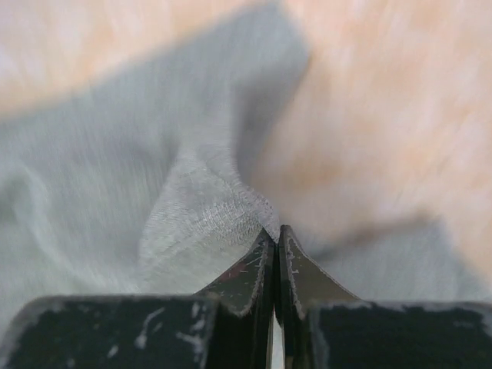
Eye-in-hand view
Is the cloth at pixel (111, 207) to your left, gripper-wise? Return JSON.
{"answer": true}

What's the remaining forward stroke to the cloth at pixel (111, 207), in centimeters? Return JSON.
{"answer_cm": 6}

